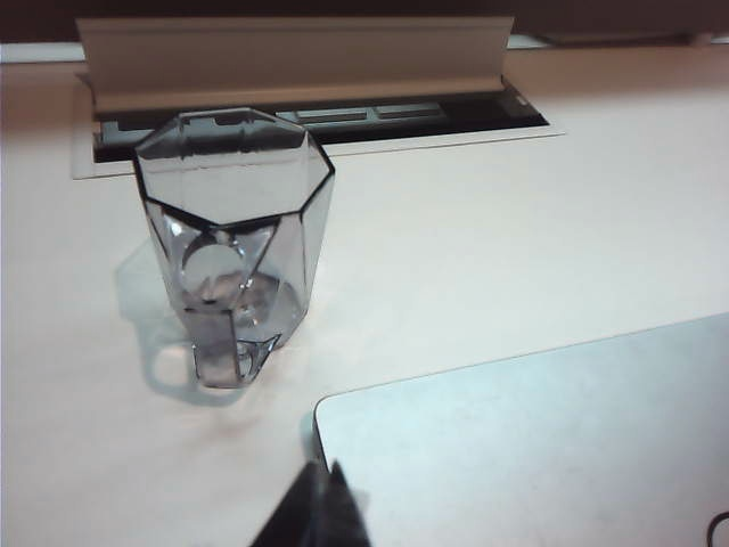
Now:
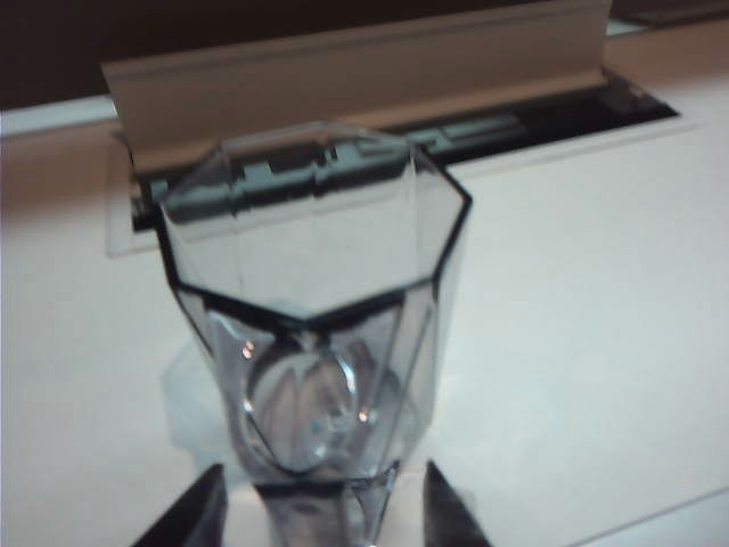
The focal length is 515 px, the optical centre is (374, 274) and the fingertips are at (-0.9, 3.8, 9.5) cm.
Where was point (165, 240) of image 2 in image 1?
[138, 169]
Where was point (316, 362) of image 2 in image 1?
[225, 250]
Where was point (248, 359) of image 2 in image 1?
[185, 245]
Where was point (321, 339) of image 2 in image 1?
[230, 237]
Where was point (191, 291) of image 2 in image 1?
[154, 202]
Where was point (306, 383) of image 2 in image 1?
[218, 262]
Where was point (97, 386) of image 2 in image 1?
[64, 274]
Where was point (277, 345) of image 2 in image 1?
[202, 238]
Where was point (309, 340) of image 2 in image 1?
[222, 236]
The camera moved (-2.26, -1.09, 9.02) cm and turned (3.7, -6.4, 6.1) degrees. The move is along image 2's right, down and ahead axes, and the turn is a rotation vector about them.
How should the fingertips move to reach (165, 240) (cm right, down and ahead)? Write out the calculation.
Same point in image 1: (138, 169)
Lens distortion: small, but the parallax is too slight for a reliable depth
Depth by eye ≈ 15.2 cm
Right of the camera = (x − centre x) × depth ÷ focal length = (165 − 374) × 15.2 ÷ 515 = -6.2 cm
Down from the camera = (y − centre y) × depth ÷ focal length = (240 − 274) × 15.2 ÷ 515 = -1.0 cm
From the fingertips = (right, down, depth) − fingertips = (-6.2, -1.0, 15.2) − (-0.9, 3.8, 9.5) = (-5.3, -4.8, 5.7) cm
Between the fingers? no
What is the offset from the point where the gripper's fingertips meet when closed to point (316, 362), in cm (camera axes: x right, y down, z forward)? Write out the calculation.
Same point in image 1: (225, 250)
Lens distortion: small
Corrected for the turn = (225, 250) rotated by (-3.7, 6.4, -6.1) degrees = (286, 296)
Shift in y = 296 − 362 = -66 px
Pixels from centre = 296 − 274 = 22 px
Depth = (focal length × move down − pixels from centre × move ahead) ÷ shift = (515 × (-1.09) − 22 × 9.02) ÷ (-66) = (-561.35 − 198.44) ÷ (-66) = -759.79 ÷ (-66) = 11.5 cm
Right of the camera = (x − centre x) × depth ÷ focal length = (316 − 374) × 11.5 ÷ 515 = -1.3 cm
Down from the camera = (y − centre y) × depth ÷ focal length = (362 − 274) × 11.5 ÷ 515 = 2.0 cm
From the fingertips = (right, down, depth) − fingertips = (-1.3, 2.0, 11.5) − (-0.9, 3.8, 9.5) = (-0.4, -1.8, 2.0) cm
Between the fingers? no
